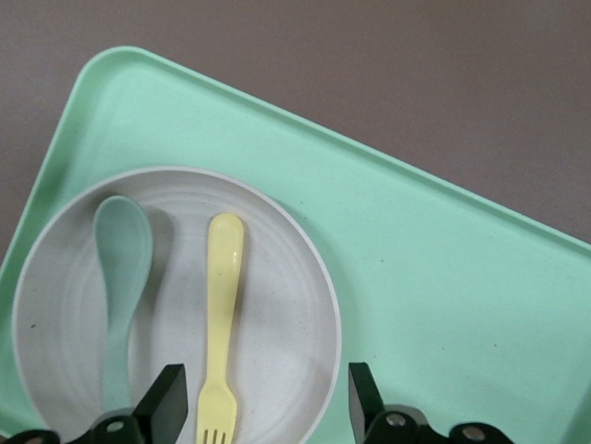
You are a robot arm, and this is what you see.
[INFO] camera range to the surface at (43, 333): 24.9 cm.
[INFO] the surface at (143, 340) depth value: 25.6 cm.
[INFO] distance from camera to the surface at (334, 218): 25.4 cm.
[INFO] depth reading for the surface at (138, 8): 26.4 cm.
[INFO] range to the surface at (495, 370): 24.6 cm.
